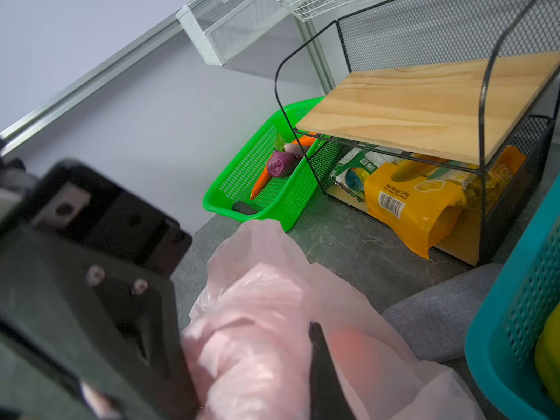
> State how much farther from the camera pixel (102, 126) is than pixel (427, 183). Report lengths in metres. No need to be exact.
0.29 m
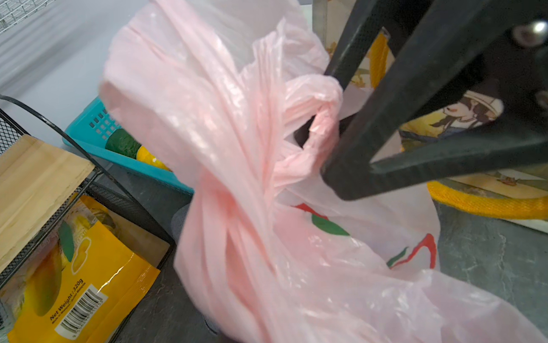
> State how much farther from the camera pixel (58, 165) is than pixel (190, 277). Report lengths in metres. No need to be exact.
0.19 m
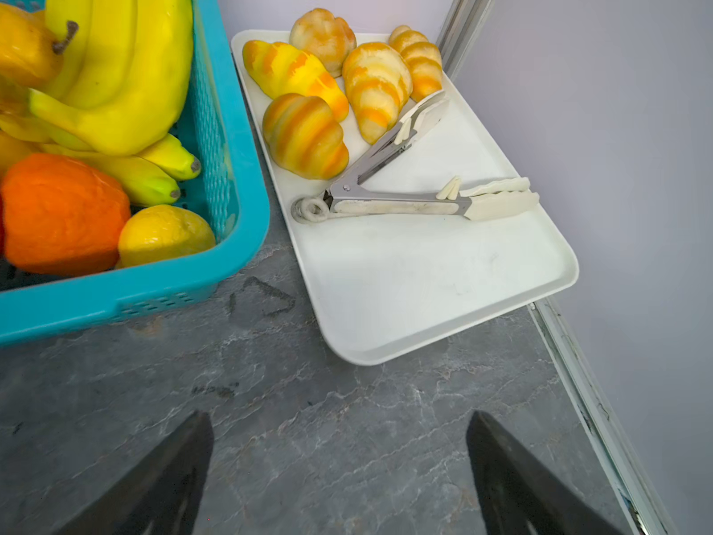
> State how much farther from the camera pixel (672, 185) is than pixel (202, 430). Report lengths in metres. No need to be exact.
0.17 m
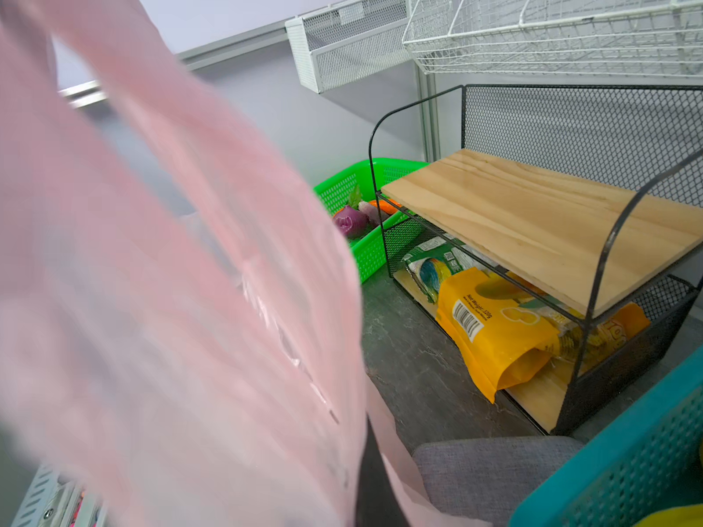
> State how much farther from the camera pixel (378, 267) is than pixel (534, 49). Report lengths in metres. No need to be exact.
0.25 m
